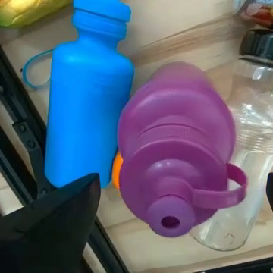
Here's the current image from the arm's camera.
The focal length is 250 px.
(1) how far do the fingers have to go forward to get to the blue bottle at (x=81, y=99)
(a) 111 millimetres (b) 236 millimetres (c) 52 millimetres (d) 501 millimetres
Solution: (a)
(2) To aim straight at the blue bottle at (x=81, y=99), how far up or down in the gripper's frame should the gripper travel (mm)?
Solution: up 15 millimetres
(3) How big is the gap between the gripper tips and the purple bottle at (x=176, y=153)?
(a) 31 millimetres (b) 21 millimetres
Solution: (b)
(4) The blue bottle at (x=81, y=99) — left of the gripper or not?
(a) No (b) Yes
Solution: (b)
